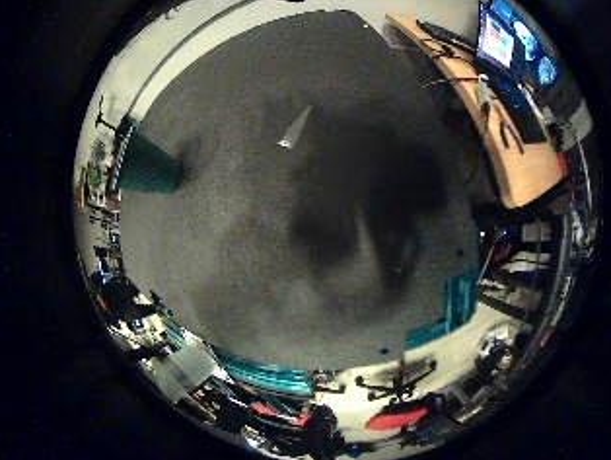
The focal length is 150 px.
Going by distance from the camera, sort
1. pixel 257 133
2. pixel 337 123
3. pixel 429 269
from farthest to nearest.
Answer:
pixel 257 133 → pixel 337 123 → pixel 429 269

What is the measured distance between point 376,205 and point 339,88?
0.563 feet

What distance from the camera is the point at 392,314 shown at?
0.417ft

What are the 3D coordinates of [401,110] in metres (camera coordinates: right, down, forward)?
(0.118, -0.149, 0.118)

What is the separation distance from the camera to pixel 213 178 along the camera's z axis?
0.588 feet

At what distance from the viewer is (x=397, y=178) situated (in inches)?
4.88

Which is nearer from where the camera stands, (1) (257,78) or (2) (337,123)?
(2) (337,123)

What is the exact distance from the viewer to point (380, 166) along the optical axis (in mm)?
128

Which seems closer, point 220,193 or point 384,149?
point 384,149

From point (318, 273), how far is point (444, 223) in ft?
0.467

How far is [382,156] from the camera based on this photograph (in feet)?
0.418

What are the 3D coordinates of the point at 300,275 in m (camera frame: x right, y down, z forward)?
(-0.006, 0.046, 0.149)

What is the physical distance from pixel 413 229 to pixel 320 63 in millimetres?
294

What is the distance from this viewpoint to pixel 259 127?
0.164 metres

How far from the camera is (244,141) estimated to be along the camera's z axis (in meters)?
0.168

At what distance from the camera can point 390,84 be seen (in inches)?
4.67

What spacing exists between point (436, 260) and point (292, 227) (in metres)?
0.154
